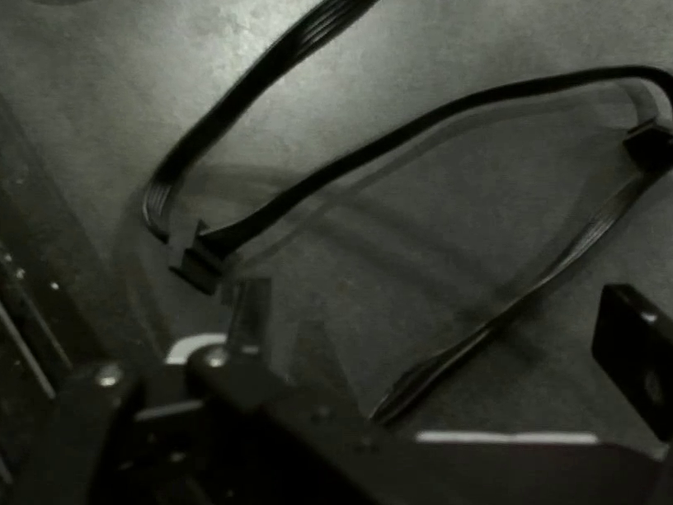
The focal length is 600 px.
Input: Given 9 centimetres, is the counter at (505, 9) nearer the camera than that?
A: Yes
B: No
Output: B
Input: Given 10 centimetres, is the spot at (167, 41) nearer the camera than that?
A: No
B: Yes
Output: A
Input: Given 30 centimetres, is the spot at (477, 307) nearer the camera than that?
A: Yes
B: No
Output: A
Input: Given 10 centimetres, is the spot at (373, 325) nearer the camera than that?
A: Yes
B: No
Output: B
Input: Given 10 centimetres, is the spot at (33, 138) nearer the camera than that?
A: No
B: Yes
Output: A
Input: Given 4 centimetres, is the spot at (548, 459) nearer the camera than that?
A: Yes
B: No
Output: B
Input: Between the spot at (68, 430) and the spot at (116, 332), what's closest to the camera?
A: the spot at (68, 430)
B: the spot at (116, 332)
Output: A
Input: how far between the counter at (505, 9) and the spot at (167, 41)
A: 11.2 centimetres
B: 20.0 centimetres
Output: A
